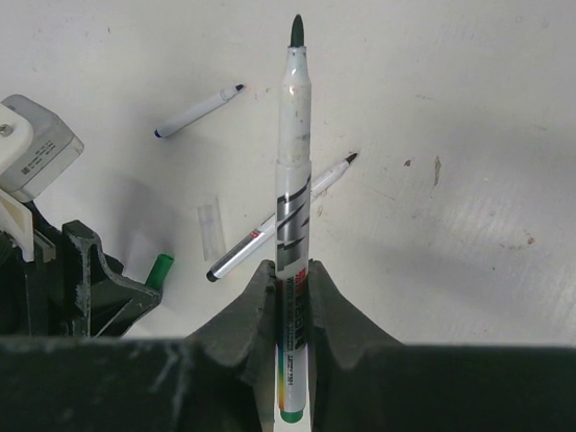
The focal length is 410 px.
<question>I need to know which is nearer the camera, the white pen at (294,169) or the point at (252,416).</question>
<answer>The point at (252,416)</answer>
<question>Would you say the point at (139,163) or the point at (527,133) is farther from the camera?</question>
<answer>The point at (139,163)</answer>
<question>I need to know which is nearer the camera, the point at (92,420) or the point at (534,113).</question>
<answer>The point at (92,420)</answer>
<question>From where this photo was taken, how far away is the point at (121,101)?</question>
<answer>~0.356 m</answer>
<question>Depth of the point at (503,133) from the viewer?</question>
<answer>~0.197 m</answer>
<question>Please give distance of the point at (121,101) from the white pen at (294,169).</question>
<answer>~0.302 m</answer>
